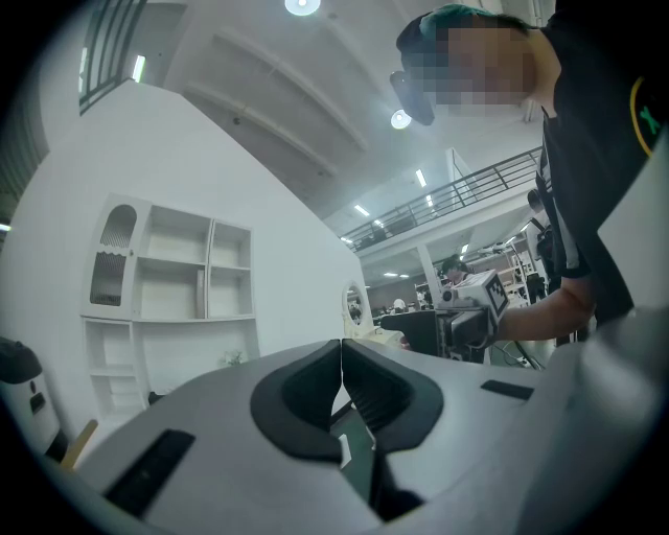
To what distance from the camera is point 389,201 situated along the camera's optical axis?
4.637m

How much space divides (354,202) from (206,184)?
447.8cm

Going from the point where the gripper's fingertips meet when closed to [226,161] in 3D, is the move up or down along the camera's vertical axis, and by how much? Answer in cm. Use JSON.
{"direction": "up", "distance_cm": 107.2}

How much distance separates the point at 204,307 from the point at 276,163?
4.664 meters

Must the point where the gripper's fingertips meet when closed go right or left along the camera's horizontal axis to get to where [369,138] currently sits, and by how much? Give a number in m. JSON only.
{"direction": "right", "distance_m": 0.875}

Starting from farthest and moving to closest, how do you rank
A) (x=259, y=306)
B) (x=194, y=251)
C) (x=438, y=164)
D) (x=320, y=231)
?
(x=438, y=164) → (x=320, y=231) → (x=259, y=306) → (x=194, y=251)

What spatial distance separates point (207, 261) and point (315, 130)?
13.950ft

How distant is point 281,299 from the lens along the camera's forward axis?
1.314 m

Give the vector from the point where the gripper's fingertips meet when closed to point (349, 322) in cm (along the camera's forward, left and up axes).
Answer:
(175.1, -16.5, -66.4)

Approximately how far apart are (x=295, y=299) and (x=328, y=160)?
4207 mm

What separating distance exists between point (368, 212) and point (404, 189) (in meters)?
1.337

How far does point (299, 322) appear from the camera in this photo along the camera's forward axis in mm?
1369

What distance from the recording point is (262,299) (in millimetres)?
1174

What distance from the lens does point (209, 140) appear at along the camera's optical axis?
1.079m

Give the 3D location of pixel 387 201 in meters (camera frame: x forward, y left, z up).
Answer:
(4.655, -1.630, 1.987)

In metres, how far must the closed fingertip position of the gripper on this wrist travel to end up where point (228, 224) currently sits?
1.115

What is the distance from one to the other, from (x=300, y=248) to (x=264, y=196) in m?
0.684

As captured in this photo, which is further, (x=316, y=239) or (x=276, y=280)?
(x=316, y=239)

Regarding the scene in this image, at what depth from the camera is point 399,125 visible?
298.2 cm

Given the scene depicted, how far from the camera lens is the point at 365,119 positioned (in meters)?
3.018

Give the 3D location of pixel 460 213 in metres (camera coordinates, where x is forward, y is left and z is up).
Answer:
(2.919, -2.806, 1.133)

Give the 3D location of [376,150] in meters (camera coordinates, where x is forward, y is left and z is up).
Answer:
(3.668, -1.116, 3.066)

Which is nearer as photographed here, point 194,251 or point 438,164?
point 194,251

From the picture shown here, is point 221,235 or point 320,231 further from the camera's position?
point 320,231

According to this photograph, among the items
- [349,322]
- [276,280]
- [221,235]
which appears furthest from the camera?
[349,322]

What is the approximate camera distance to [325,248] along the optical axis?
83.72 inches

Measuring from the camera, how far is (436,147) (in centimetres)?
325.3
